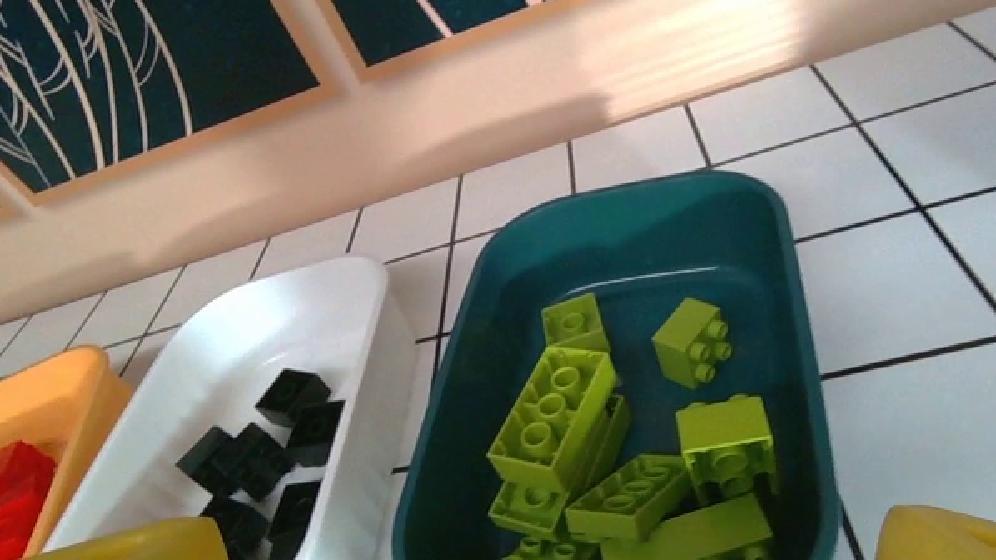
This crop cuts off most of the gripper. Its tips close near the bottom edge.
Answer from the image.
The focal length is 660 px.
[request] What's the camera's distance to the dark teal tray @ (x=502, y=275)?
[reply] 37.8 centimeters
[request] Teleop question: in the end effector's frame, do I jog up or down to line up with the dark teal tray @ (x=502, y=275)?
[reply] down
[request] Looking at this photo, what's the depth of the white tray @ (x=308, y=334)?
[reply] 44.4 centimeters
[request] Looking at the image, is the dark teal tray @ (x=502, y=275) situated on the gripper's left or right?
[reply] left
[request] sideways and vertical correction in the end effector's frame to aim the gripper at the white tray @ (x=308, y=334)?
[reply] 15.4 centimeters left, 14.2 centimeters down
